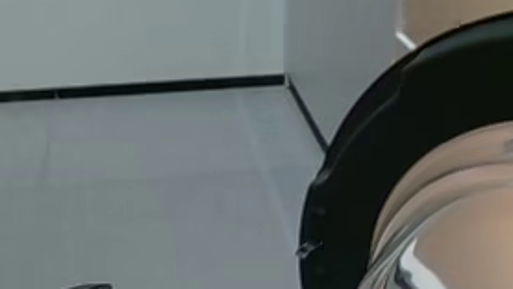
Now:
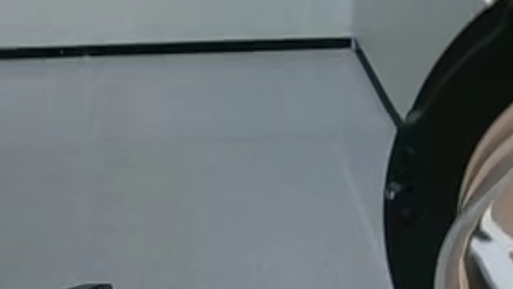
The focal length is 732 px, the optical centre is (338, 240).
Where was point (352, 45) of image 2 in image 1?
[286, 82]
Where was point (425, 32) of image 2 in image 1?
[353, 71]
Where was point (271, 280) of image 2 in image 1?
out of view
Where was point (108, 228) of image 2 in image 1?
[40, 281]
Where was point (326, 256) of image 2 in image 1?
out of view
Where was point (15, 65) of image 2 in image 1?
out of view
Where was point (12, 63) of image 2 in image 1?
out of view
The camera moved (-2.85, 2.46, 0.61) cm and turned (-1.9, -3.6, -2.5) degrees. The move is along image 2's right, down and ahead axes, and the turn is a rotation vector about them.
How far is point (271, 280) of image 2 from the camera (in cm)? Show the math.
In image 1: out of view, so can't triangulate
Estimated depth ≈ 104.0 cm
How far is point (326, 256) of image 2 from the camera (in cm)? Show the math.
In image 1: out of view, so can't triangulate
Estimated depth ≈ 109.5 cm
